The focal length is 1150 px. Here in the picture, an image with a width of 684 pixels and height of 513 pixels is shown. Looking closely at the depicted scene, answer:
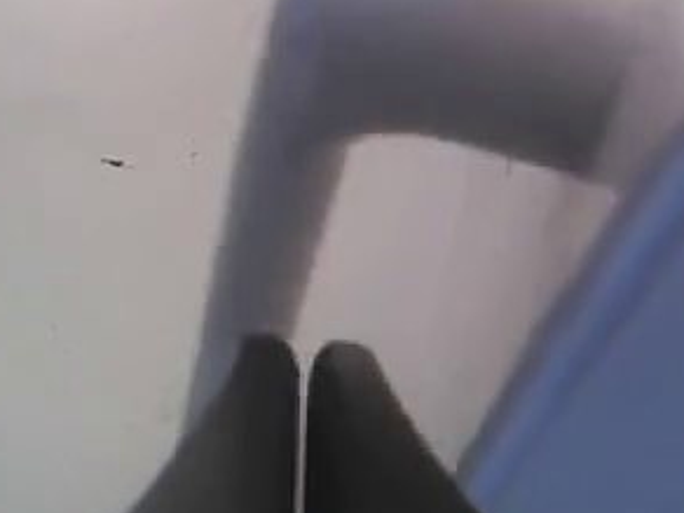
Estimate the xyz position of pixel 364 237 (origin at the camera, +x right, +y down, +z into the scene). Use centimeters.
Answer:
(0.7, -0.6, 38.6)

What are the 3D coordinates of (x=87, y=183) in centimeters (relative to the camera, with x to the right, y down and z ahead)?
(-8.4, -2.4, 38.1)

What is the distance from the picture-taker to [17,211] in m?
0.368

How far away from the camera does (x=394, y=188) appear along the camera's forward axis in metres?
0.402

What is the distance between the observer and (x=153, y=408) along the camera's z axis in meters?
0.335

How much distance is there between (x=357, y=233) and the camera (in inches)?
15.23

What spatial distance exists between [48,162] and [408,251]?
0.124 metres

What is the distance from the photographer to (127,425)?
33.1cm

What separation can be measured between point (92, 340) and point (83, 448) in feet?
0.114

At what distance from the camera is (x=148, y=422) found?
0.332 meters

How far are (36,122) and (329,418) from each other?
31.6 cm

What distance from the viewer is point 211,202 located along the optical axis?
0.384m

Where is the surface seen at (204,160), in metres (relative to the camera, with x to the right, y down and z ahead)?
(-0.047, -0.033, 0.395)

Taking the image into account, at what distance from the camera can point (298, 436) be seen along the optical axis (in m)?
0.102

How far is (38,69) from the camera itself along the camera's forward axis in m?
0.408
